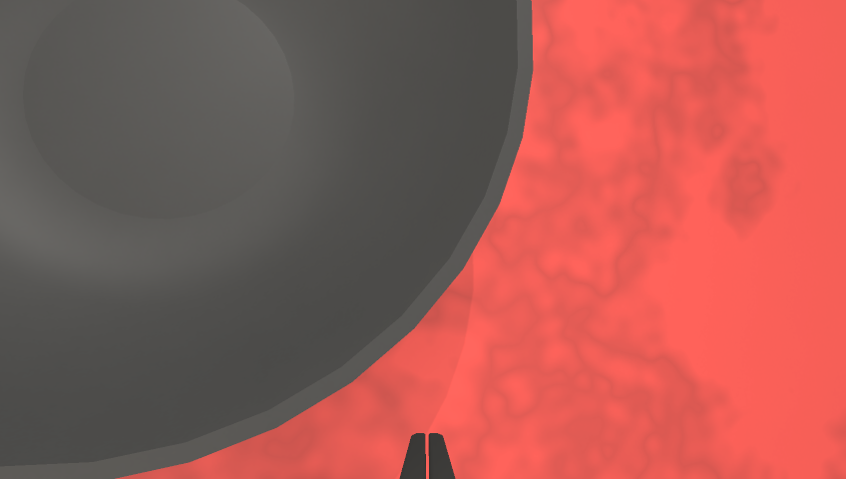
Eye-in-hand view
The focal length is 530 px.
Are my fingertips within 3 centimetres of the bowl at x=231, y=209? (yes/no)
No

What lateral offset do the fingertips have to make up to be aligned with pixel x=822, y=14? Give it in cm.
Right: 13.0 centimetres

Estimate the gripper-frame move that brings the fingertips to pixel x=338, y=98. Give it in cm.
Left: 2.2 centimetres, up: 6.6 centimetres and forward: 4.9 centimetres

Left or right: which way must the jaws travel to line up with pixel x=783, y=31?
Right

